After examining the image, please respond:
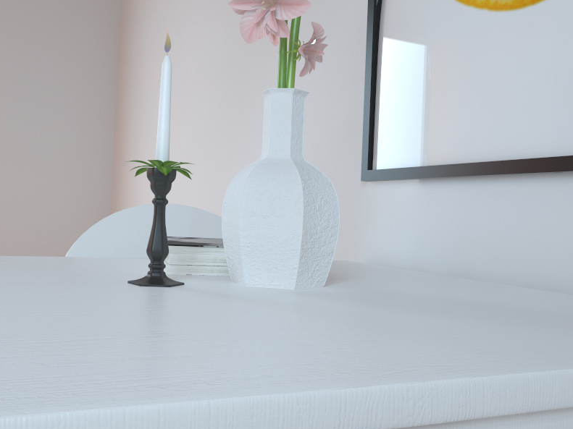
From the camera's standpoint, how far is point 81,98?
3.22 m

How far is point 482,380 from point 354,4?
1.14m

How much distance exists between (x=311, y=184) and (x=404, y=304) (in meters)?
0.18

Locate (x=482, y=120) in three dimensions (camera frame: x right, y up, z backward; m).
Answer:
(0.31, 0.15, -1.03)

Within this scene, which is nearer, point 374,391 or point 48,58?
point 374,391

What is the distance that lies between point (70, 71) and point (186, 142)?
126 cm

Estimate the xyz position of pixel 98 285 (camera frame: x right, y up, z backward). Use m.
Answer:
(-0.21, -0.08, -0.69)

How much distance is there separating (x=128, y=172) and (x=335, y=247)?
237cm

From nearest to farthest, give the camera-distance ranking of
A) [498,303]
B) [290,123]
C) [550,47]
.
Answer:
[498,303]
[290,123]
[550,47]

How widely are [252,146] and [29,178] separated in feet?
5.79

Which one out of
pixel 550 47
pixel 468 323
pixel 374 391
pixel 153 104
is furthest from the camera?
pixel 153 104

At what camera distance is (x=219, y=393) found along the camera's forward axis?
1.00 ft

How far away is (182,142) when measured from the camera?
2331mm

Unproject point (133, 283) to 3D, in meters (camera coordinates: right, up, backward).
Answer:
(-0.17, -0.08, -0.72)

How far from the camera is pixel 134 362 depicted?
1.17ft

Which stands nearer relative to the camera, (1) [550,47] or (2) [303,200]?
(2) [303,200]

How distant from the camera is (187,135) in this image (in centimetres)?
228

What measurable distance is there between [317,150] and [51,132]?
2.10 metres

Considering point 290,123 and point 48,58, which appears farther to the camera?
point 48,58

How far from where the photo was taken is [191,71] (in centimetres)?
227

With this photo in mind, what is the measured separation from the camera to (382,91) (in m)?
1.26

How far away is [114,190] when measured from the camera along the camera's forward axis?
128 inches

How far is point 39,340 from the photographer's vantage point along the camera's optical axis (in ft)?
1.30
